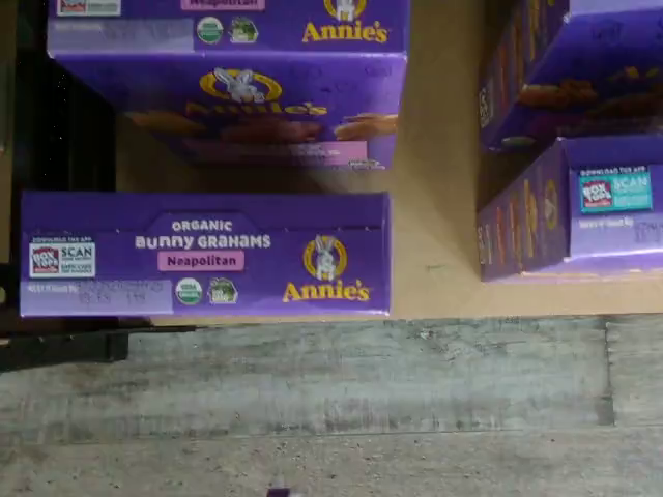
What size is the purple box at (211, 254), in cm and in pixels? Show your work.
Physical size ≈ 13.5 cm
Opposite edges: (23, 254), (390, 254)
Size in the image = 390 − 23 = 367 px
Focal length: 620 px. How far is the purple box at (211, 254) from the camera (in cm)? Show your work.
Depth = focal length × physical size ÷ size in the image = 620 × 13.5 ÷ 367 = 22.8 cm
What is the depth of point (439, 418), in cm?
48.2
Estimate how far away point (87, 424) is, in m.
0.502
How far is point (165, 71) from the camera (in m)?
0.249
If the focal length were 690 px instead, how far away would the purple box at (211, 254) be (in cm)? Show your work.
Depth = focal length × physical size ÷ size in the image = 690 × 13.5 ÷ 367 = 25.4 cm
